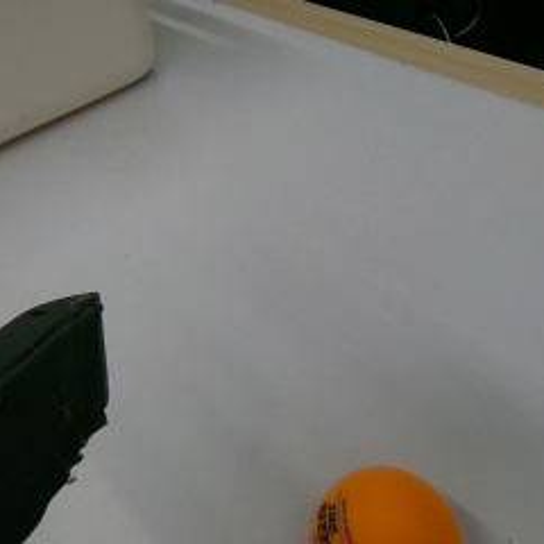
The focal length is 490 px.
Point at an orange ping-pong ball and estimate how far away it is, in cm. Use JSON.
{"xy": [384, 506], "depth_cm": 12.0}
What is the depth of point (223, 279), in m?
0.219
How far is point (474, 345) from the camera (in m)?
0.189
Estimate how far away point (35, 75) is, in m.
0.281
